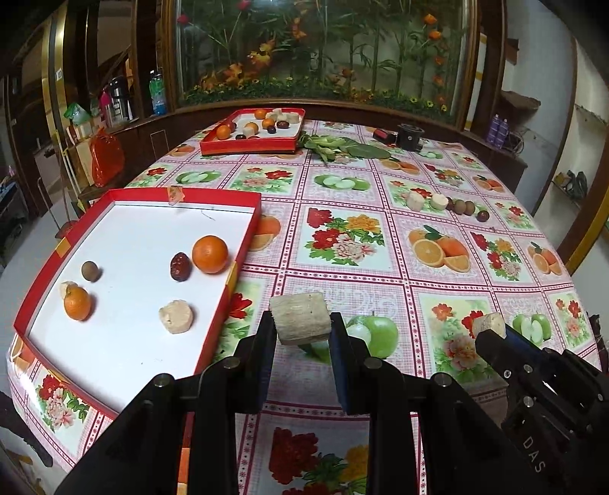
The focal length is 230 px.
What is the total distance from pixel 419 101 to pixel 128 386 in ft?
5.336

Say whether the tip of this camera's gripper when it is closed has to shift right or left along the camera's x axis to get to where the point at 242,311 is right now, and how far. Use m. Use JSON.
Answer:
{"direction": "left", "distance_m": 0.049}

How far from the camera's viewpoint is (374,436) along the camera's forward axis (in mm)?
48

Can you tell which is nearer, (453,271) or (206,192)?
(453,271)

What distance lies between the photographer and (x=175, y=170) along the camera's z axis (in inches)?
14.83

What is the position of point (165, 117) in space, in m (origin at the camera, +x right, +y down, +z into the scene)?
(-0.821, -0.840, 1.048)

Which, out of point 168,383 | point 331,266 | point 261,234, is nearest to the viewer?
point 168,383

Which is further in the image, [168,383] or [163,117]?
[163,117]

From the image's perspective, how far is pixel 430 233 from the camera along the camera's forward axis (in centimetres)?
27.2

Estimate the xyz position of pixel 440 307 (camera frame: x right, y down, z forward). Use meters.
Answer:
(0.133, 0.048, 0.195)

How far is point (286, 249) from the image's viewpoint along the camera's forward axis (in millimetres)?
242

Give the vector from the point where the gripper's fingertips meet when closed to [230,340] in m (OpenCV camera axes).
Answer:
(-0.056, 0.029, 0.039)

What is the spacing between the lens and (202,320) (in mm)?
173

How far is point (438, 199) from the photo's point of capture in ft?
1.010

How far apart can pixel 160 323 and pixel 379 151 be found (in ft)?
1.647

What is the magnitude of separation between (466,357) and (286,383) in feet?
0.514

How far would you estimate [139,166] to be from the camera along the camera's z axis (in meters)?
1.160

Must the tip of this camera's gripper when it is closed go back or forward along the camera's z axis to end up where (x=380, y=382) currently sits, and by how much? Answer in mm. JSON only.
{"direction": "back", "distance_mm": 63}

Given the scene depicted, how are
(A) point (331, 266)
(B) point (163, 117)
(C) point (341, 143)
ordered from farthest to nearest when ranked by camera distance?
1. (B) point (163, 117)
2. (C) point (341, 143)
3. (A) point (331, 266)

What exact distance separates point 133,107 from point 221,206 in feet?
5.299

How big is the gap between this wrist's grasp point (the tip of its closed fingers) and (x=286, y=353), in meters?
0.051

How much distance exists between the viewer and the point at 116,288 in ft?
0.596

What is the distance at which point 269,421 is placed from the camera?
12.7 cm

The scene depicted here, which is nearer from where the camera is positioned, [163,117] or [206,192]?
[206,192]

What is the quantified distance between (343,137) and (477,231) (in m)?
0.352

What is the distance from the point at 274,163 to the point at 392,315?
0.321 meters

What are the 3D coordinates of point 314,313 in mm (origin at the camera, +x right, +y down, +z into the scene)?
(6, 26, 108)
